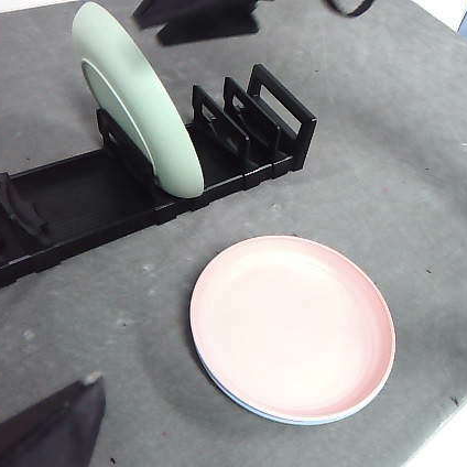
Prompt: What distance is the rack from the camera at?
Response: From the viewpoint of this photo, the rack is 52.5 cm away.

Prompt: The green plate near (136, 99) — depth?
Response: The green plate near (136, 99) lies at roughly 41.2 cm from the camera.

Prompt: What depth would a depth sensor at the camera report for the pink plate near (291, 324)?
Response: The depth of the pink plate near (291, 324) is 50.7 cm.

